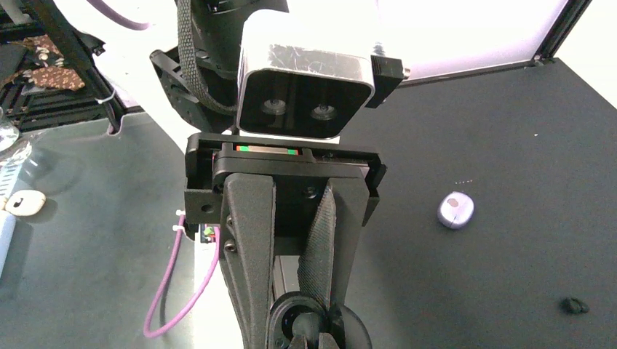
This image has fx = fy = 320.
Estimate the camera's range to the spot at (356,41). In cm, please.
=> ~10.5 centimetres
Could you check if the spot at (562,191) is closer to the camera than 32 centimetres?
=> no
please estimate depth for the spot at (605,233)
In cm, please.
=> ~48.1 centimetres
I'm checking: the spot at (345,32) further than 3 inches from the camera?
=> yes
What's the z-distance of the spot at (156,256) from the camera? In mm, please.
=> ~487 millimetres
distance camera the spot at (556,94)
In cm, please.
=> ~66.1 centimetres
